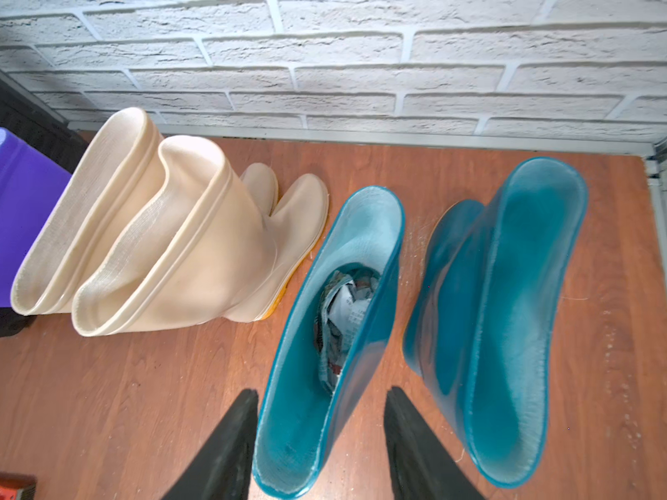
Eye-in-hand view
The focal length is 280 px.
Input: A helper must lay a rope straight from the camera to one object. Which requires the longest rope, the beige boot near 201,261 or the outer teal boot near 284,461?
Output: the beige boot
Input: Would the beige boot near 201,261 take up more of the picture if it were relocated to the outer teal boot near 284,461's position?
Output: yes
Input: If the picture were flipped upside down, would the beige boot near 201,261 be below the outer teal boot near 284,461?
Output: yes
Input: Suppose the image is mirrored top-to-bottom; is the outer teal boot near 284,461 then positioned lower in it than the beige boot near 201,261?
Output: no
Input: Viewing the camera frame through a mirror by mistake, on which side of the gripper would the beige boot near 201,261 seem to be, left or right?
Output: right
